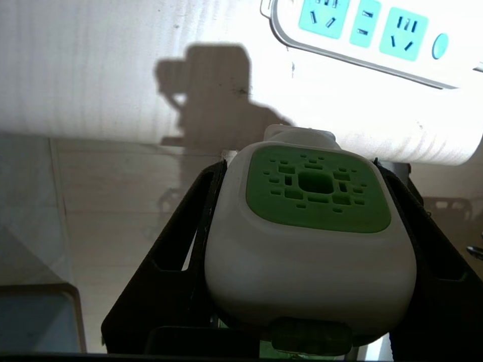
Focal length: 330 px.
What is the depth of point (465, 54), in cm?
25.9
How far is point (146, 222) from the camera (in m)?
1.13
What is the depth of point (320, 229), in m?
0.07
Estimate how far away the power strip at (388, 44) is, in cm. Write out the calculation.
Physical size ≈ 15.7 cm
Opposite edges: (286, 44), (480, 44)
Size in pixels = 480 − 286 = 194 px
Depth = focal length × physical size ÷ size in pixels = 330 × 15.7 ÷ 194 = 26.7 cm
